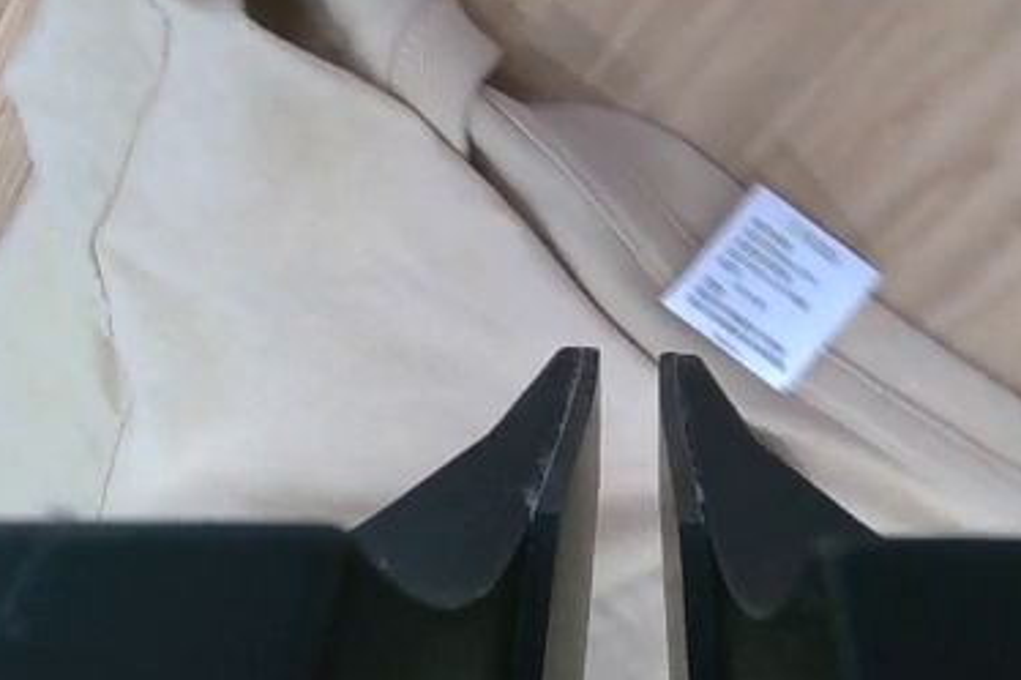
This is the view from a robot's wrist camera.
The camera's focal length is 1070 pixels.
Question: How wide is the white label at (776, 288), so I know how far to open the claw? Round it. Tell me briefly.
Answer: Around 0.03 m, I'd say.

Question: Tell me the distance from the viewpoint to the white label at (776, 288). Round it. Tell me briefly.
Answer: 0.21 m or so.

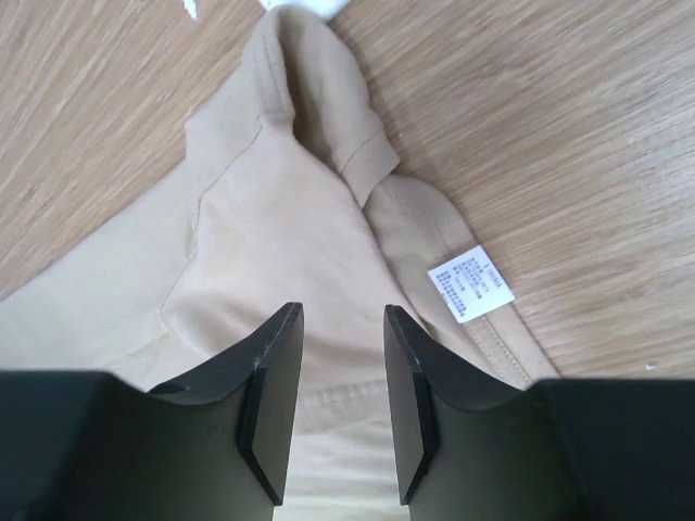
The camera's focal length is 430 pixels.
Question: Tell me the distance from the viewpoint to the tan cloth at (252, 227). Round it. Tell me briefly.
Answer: 0.23 m or so.

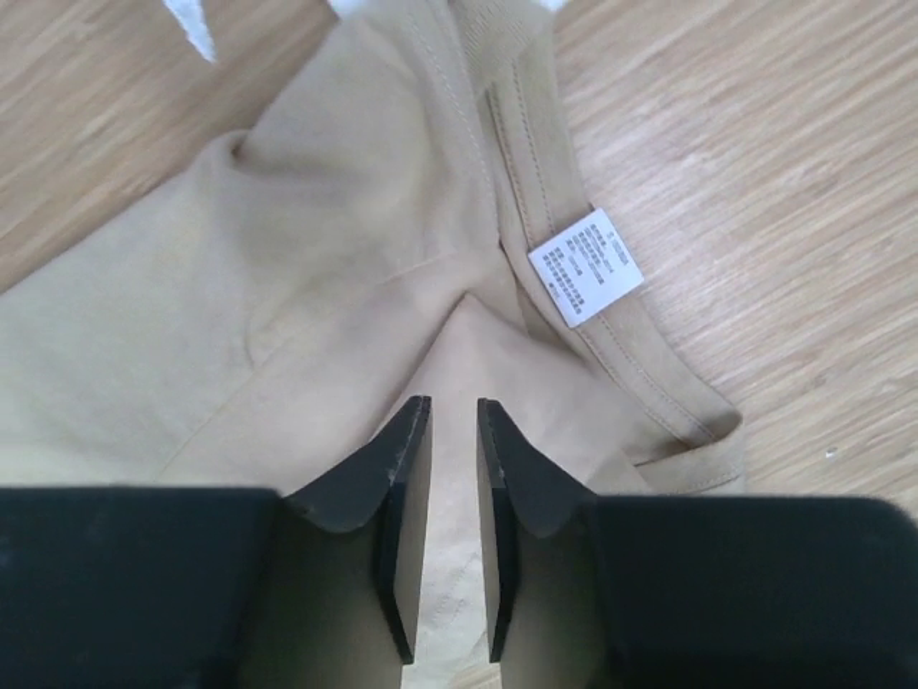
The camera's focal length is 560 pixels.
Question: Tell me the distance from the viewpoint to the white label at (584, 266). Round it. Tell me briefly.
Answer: 0.20 m or so.

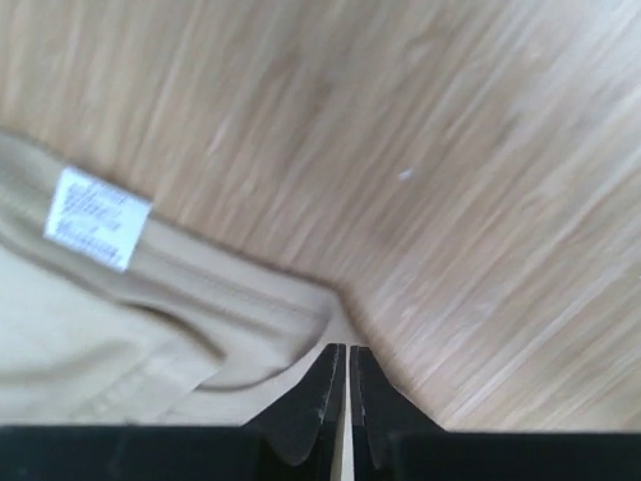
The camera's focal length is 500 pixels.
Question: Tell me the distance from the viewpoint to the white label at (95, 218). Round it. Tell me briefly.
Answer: 0.18 m or so.

